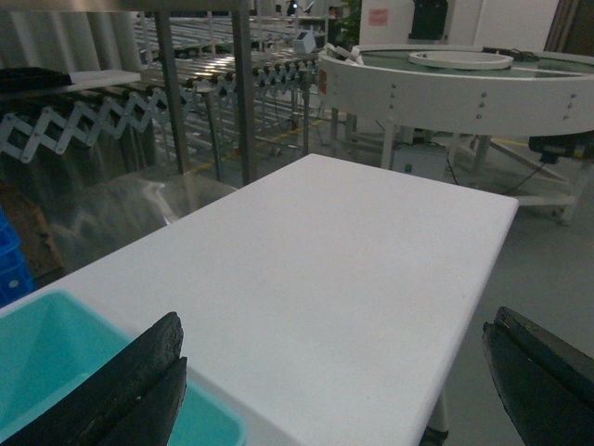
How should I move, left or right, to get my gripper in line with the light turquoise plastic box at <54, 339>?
Left.
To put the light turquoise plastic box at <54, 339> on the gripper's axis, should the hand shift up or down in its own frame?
Down.
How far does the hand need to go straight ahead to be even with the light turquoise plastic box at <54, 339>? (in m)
0.178 metres.
